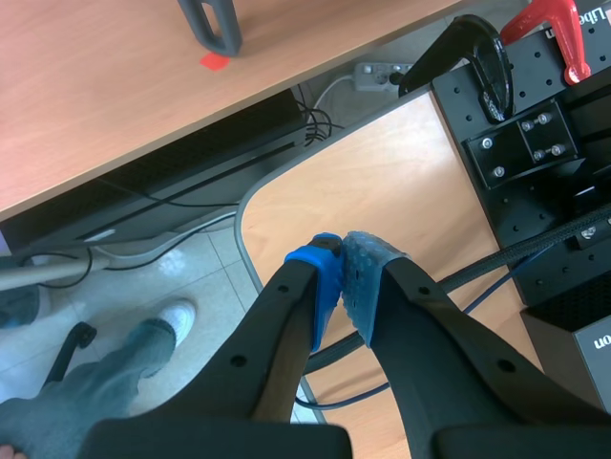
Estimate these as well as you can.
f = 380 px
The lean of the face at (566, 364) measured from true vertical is 2 degrees.
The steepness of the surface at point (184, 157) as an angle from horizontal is 26 degrees.
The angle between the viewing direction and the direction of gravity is 1 degree.
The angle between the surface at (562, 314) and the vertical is 4 degrees.
